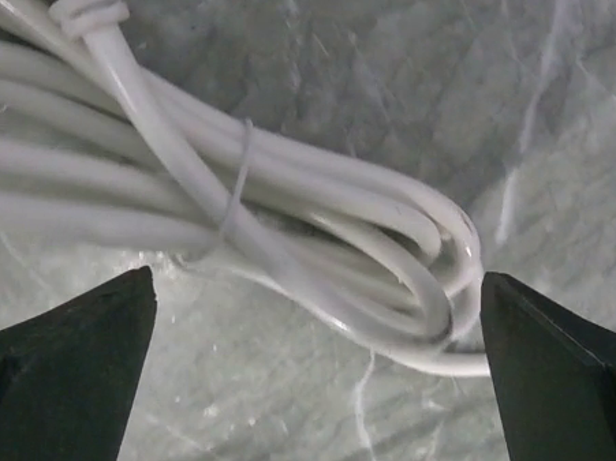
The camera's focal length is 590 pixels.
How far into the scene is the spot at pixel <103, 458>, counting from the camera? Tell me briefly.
Roughly 12.3 centimetres from the viewpoint.
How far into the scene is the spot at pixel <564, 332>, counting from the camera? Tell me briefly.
Roughly 9.9 centimetres from the viewpoint.
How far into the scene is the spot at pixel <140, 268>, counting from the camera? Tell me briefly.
Roughly 15.5 centimetres from the viewpoint.
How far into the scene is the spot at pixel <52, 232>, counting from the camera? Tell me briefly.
Roughly 12.4 centimetres from the viewpoint.
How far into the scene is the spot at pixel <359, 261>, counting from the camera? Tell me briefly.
Roughly 16.1 centimetres from the viewpoint.
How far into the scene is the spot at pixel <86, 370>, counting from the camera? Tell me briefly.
Roughly 11.4 centimetres from the viewpoint.
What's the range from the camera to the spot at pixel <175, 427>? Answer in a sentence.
The camera is 20.0 centimetres from the spot at pixel <175, 427>.
